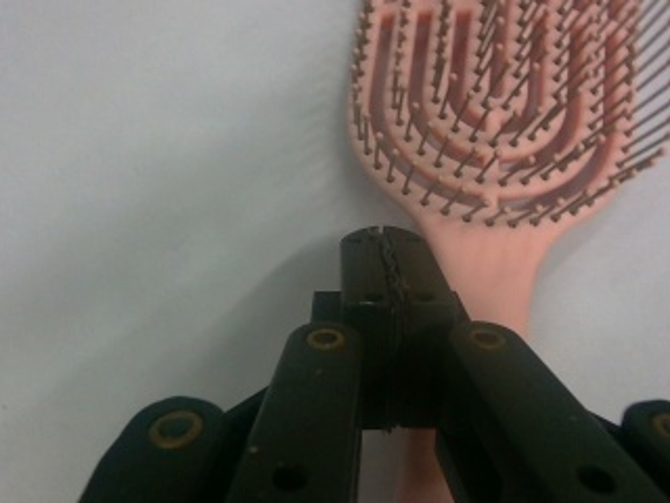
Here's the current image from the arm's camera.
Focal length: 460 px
The brush at (x=509, y=116) lies at roughly 9cm from the camera.
The spot at pixel (x=210, y=319) lies at roughly 12cm from the camera.
The spot at pixel (x=264, y=382) lies at roughly 12cm from the camera.
The spot at pixel (x=183, y=216) lies at roughly 12cm from the camera.
